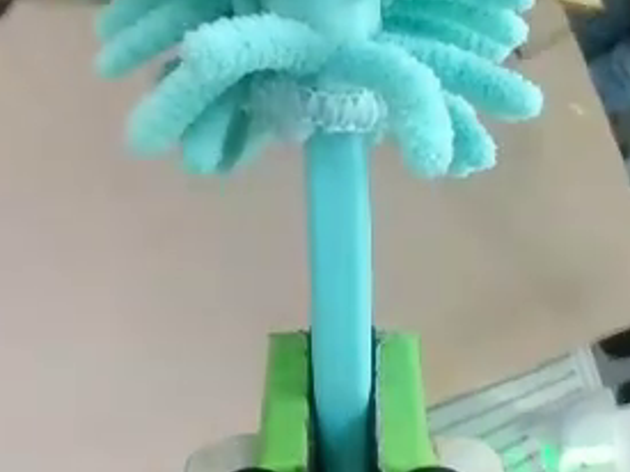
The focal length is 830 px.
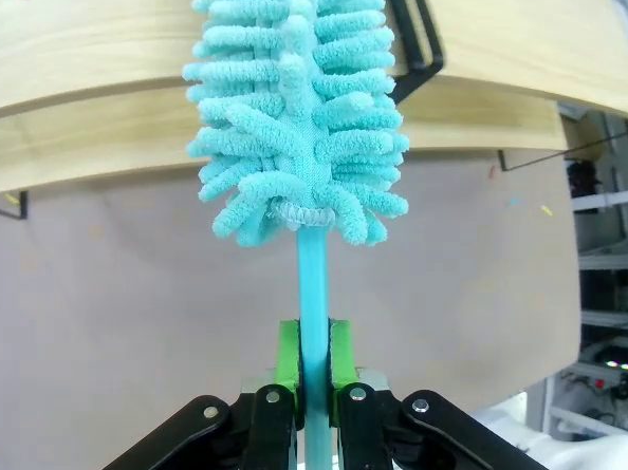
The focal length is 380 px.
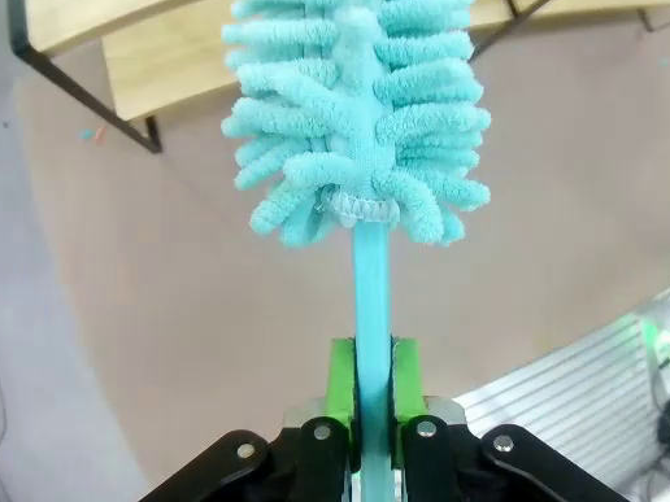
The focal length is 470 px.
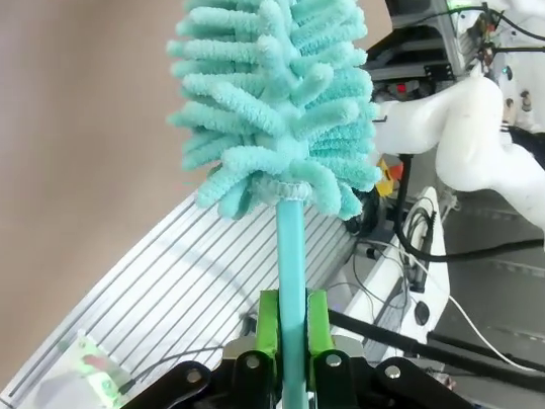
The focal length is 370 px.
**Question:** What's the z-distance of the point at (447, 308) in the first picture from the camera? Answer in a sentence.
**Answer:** It's 93.7 cm away.

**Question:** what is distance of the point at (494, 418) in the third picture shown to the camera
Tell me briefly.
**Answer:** Somewhere near 78.0 cm.

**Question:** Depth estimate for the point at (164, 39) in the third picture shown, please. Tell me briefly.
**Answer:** Maybe 38.1 cm.

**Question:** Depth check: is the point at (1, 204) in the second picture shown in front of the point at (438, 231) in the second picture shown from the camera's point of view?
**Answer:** yes

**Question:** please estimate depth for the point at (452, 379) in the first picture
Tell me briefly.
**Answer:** 90.6 cm from the camera.

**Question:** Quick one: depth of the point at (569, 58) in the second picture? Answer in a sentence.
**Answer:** It's 27.3 cm away.

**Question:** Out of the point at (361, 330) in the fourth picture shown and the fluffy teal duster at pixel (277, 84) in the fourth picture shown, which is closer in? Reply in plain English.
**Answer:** The fluffy teal duster at pixel (277, 84) in the fourth picture shown, by the look of it.

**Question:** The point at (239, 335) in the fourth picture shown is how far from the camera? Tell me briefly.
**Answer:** Somewhere near 74.4 cm.

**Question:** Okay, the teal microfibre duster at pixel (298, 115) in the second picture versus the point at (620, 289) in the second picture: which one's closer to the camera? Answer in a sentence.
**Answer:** It looks like the teal microfibre duster at pixel (298, 115) in the second picture is nearer.

